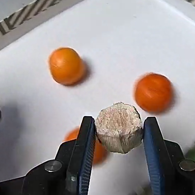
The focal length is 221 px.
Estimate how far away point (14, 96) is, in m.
0.211
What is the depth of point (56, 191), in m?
0.069
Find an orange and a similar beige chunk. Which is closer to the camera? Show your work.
Orange: at (153, 93), depth ≈ 16.9 cm
Similar beige chunk: at (120, 131), depth ≈ 11.1 cm
Depths: 11.1 < 16.9
Closer: similar beige chunk
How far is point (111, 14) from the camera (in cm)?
26.5
